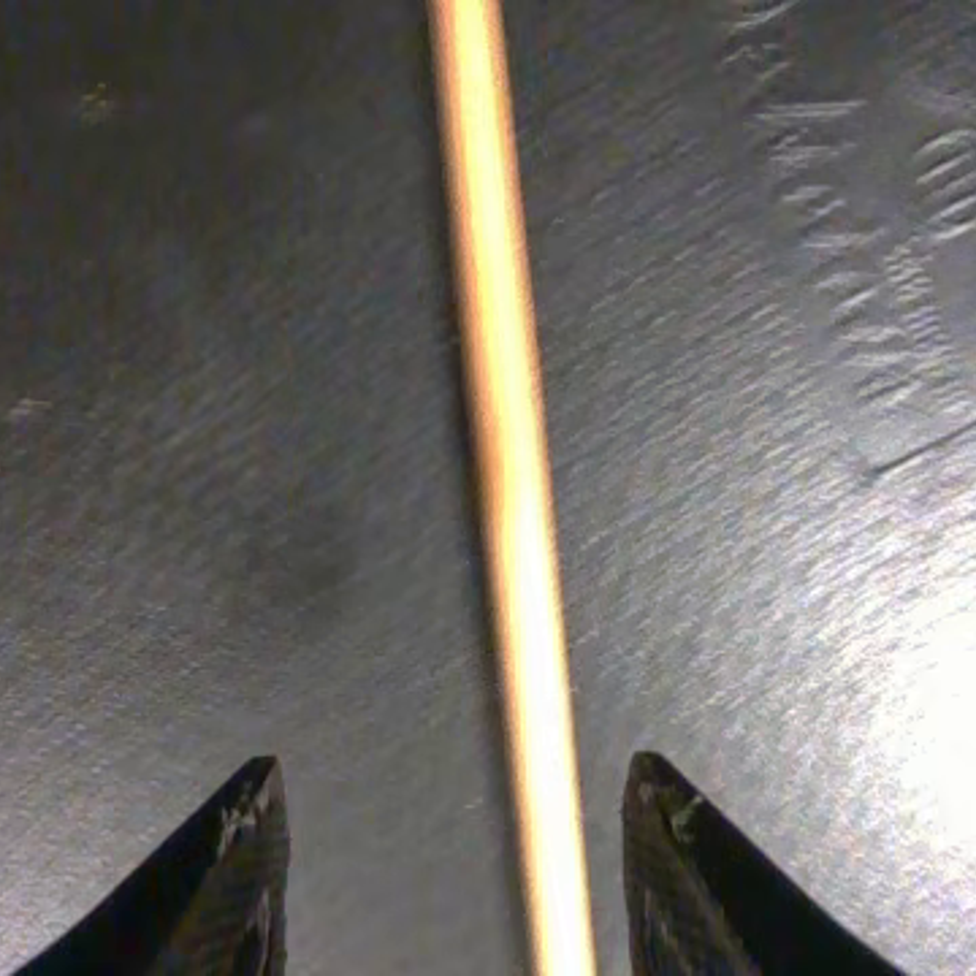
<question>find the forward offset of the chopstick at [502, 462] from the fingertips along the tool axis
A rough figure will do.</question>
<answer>Something like 5 cm.</answer>
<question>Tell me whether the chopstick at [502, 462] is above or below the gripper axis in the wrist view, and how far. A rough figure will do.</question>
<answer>Target offset 2 cm up.</answer>
